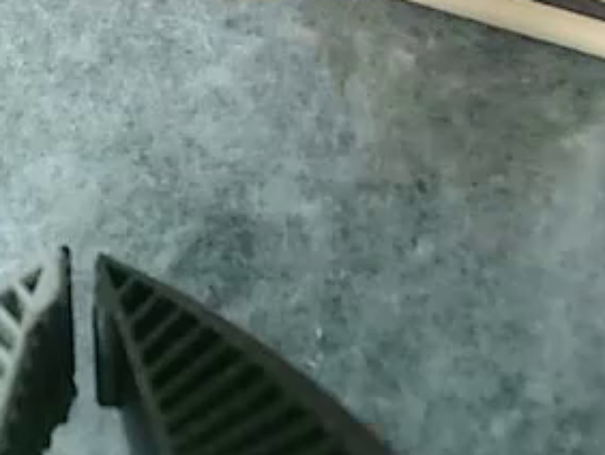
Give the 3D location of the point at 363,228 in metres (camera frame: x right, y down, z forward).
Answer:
(0.010, 0.000, 0.157)

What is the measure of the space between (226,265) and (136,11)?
1.82 inches

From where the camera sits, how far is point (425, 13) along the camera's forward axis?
16.5cm

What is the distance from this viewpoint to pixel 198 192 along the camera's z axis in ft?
0.513

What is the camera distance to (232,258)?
0.155m

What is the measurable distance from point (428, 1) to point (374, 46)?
1.1cm

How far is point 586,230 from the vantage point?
0.160 metres

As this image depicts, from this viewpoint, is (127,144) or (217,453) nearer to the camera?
(217,453)

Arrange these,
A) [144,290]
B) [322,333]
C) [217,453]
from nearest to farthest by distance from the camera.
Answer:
1. [217,453]
2. [144,290]
3. [322,333]

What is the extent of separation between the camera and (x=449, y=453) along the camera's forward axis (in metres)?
0.152

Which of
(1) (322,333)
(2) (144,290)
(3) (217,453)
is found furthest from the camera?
(1) (322,333)

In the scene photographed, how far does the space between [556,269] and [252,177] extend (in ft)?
0.161

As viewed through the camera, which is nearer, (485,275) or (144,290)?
(144,290)

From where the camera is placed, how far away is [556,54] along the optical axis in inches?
6.49

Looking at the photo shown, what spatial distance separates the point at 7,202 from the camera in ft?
0.506

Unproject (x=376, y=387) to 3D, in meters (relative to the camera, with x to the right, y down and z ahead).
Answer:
(0.011, 0.024, 0.153)

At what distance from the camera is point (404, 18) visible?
164 mm

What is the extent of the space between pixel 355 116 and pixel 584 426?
57 millimetres

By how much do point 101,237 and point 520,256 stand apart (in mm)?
66

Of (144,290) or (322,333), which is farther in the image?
(322,333)

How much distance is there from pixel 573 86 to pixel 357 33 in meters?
0.036

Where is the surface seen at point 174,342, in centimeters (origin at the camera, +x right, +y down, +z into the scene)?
(-1.4, 1.3, 11.0)

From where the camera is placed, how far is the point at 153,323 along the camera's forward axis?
0.114m
